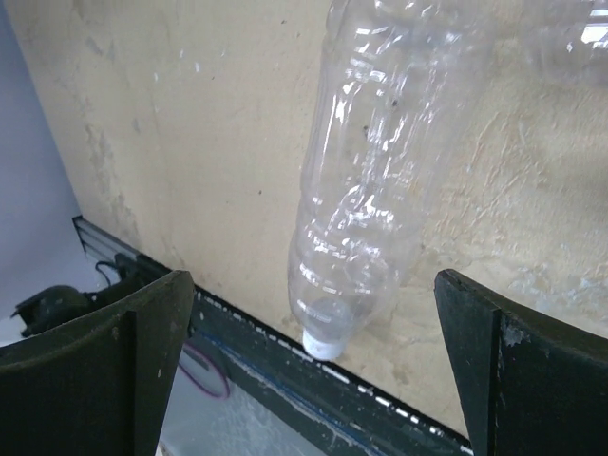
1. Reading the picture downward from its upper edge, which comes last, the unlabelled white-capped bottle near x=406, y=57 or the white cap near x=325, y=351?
The white cap.
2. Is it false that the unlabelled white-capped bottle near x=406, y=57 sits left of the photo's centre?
Yes.
